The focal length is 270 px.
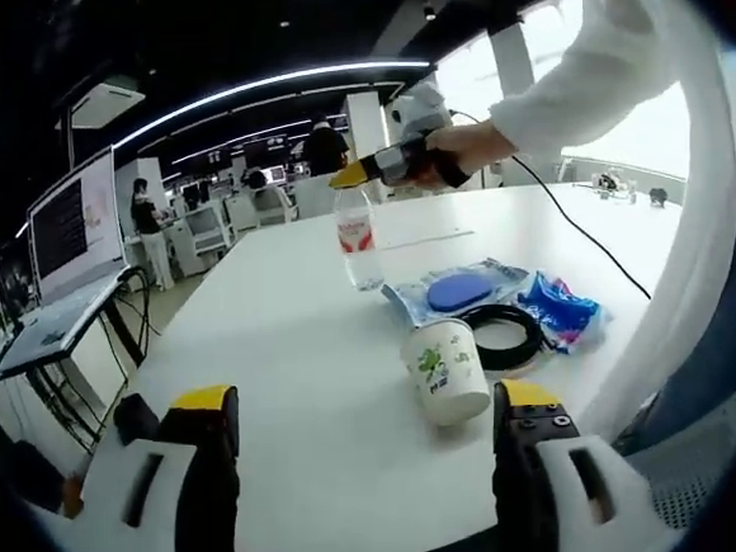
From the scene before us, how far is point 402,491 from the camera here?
15.3 cm

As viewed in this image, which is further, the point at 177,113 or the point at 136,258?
the point at 177,113

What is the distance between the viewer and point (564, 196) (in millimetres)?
961

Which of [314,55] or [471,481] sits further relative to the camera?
[314,55]

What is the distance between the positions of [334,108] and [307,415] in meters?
6.487

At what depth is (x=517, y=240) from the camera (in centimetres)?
56.1

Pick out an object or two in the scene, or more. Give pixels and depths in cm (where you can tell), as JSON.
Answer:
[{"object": "blue wrapper", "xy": [561, 308], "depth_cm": 27.6}, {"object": "white table", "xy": [282, 349], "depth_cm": 34.2}, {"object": "paper cup", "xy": [447, 371], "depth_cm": 19.6}, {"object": "black ring", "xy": [508, 334]}, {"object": "clear water bottle", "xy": [355, 235]}, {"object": "clear packet", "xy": [457, 292]}]

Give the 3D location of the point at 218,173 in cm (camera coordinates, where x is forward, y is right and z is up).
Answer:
(313.3, -209.5, 143.3)

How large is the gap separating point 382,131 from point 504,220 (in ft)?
18.482

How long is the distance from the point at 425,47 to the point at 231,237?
428.0 centimetres

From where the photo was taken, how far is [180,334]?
40.3cm

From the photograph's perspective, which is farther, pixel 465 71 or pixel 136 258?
pixel 465 71

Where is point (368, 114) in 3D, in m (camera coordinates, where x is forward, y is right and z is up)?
(5.245, 0.020, 3.624)

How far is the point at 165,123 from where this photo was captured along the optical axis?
3367mm

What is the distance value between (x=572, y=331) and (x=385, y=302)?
279 millimetres

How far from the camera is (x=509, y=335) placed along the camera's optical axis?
291mm

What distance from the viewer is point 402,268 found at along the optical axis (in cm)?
52.1

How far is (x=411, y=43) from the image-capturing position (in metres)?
3.045
